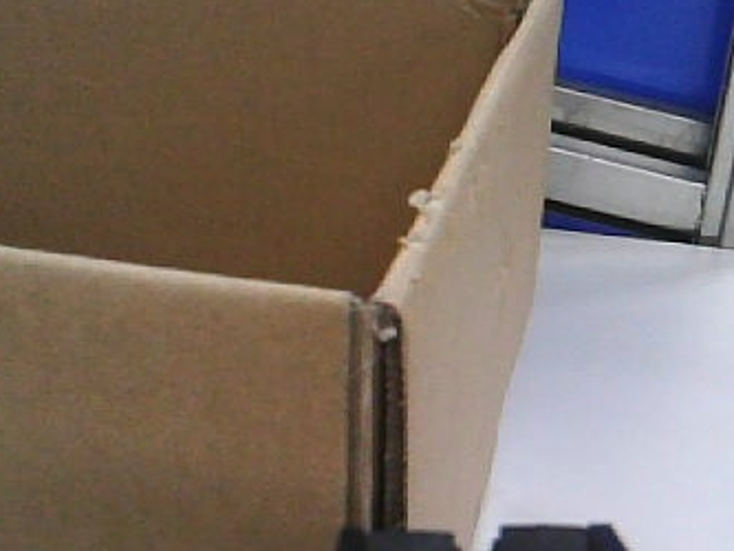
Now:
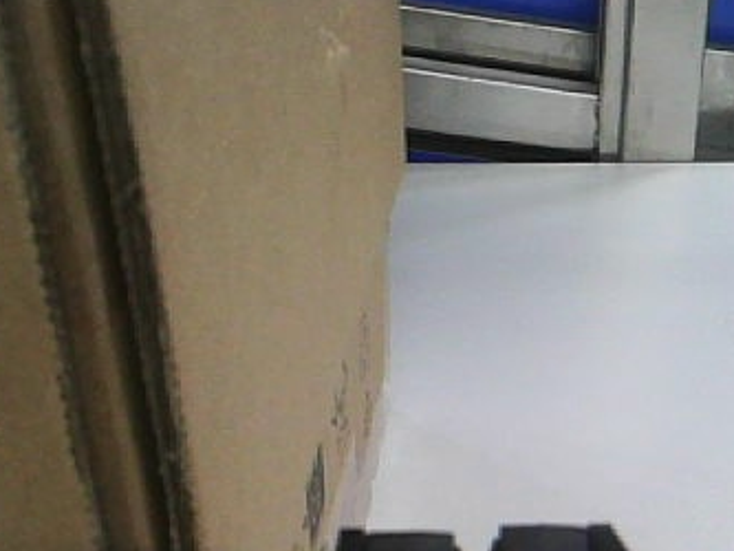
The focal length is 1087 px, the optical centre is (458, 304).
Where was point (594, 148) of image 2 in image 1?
[695, 230]
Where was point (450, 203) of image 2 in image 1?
[558, 274]
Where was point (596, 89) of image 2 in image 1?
[705, 178]
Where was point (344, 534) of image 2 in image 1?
on the gripper
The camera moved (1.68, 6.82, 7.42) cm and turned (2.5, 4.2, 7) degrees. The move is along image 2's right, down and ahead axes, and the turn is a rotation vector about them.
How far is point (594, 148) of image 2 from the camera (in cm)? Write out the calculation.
In image 1: (695, 230)
Lens distortion: small
Without the rotation = (695, 230) rotated by (-2.5, -4.2, -7) degrees = (605, 255)
Disparity in y = 255 - 148 = 107 px
Pixels from centre = 255 - 304 = -49 px
Depth = (focal length * move down - pixels from centre * move ahead) / disparity = (1087 * 6.82 - (-49) * 7.42) / 107 = (7413.34 - (-363.58)) / 107 = 7776.92 / 107 = 72.7 cm
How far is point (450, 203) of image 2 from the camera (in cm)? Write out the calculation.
In image 1: (558, 274)
Lens distortion: small
Without the rotation = (558, 274) rotated by (-2.5, -4.2, -7) degrees = (477, 314)
Disparity in y = 314 - 203 = 111 px
Pixels from centre = 314 - 304 = 10 px
Depth = (focal length * move down - pixels from centre * move ahead) / disparity = (1087 * 6.82 - 10 * 7.42) / 111 = (7413.34 - 74.2) / 111 = 7339.14 / 111 = 66.1 cm
